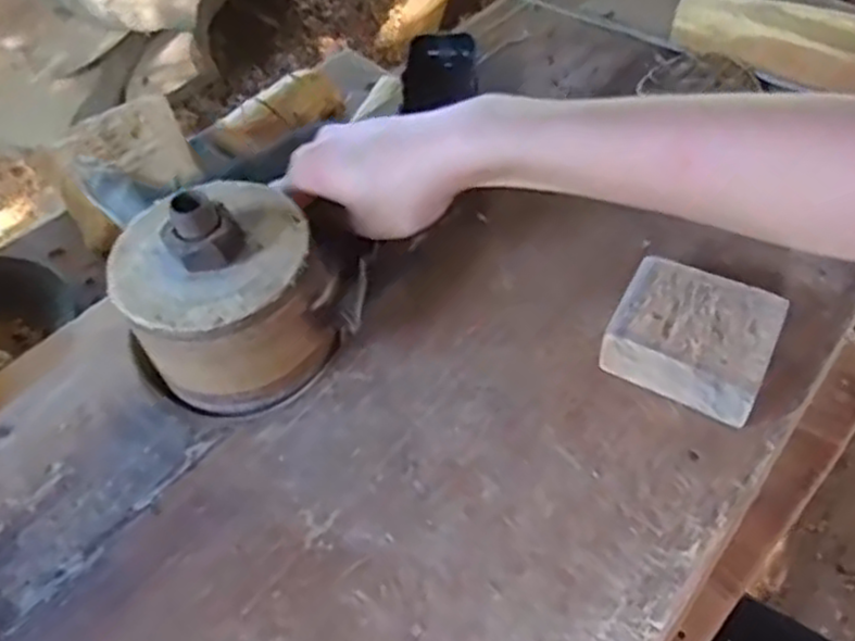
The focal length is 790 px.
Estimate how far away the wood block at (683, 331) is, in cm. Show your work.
Endpoints: (616, 307), (768, 367)
Physical span ≈ 8.9 cm
Apparent span = √((768 - 616)² + (367 - 307)²) = 163 px
Depth = focal length × physical span / apparent span = 790 × 8.9 / 163 = 43.1 cm
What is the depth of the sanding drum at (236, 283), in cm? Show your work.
Endpoints: (223, 180), (223, 414)
Physical span ≈ 12.5 cm
Apparent span = 414 - 180 = 234 px
Depth = focal length × physical span / apparent span = 790 × 12.5 / 234 = 42.2 cm
